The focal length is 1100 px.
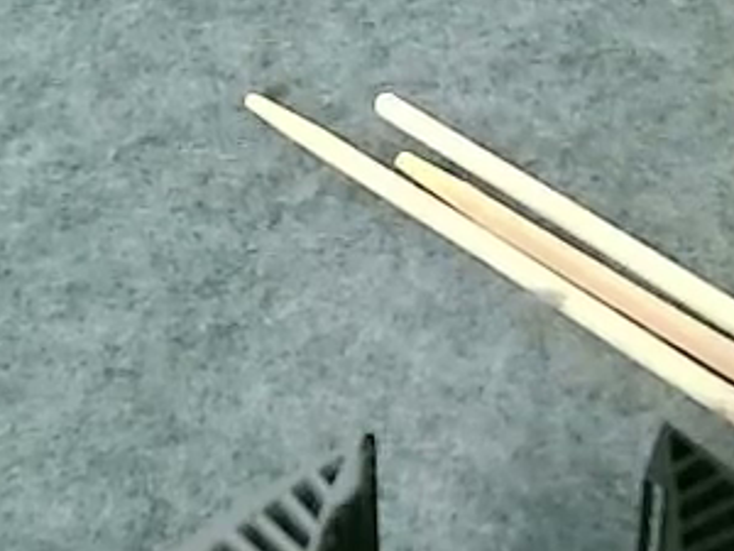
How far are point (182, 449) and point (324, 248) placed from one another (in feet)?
0.157

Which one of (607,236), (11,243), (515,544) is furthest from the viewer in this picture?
(11,243)

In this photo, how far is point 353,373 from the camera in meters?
0.208

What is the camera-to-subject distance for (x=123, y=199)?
24.0 cm

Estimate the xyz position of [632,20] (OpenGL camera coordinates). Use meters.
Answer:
(0.058, 0.056, -0.237)

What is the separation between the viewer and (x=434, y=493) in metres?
0.193

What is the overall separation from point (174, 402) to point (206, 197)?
47 millimetres

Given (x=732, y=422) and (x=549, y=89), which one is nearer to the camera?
(x=732, y=422)

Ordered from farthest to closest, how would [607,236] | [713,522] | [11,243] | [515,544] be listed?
[11,243]
[607,236]
[515,544]
[713,522]

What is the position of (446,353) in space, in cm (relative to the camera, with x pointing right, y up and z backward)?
(1.5, -1.5, -20.6)

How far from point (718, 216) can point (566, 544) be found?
7.1 cm

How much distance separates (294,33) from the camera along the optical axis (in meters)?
0.255

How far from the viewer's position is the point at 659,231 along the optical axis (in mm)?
210

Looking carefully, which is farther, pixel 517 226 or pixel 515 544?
pixel 517 226

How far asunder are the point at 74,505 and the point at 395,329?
66mm

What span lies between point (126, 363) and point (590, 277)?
9.1cm

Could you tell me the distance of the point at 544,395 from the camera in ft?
0.649

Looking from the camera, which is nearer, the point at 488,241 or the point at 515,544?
the point at 515,544

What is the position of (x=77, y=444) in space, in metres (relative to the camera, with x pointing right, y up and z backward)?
(-0.054, -0.032, -0.213)

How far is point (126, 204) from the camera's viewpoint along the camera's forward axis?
240mm

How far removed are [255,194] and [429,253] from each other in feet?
0.134

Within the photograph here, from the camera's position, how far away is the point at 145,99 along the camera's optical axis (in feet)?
0.833

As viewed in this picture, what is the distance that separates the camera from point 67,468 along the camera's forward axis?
0.211 meters
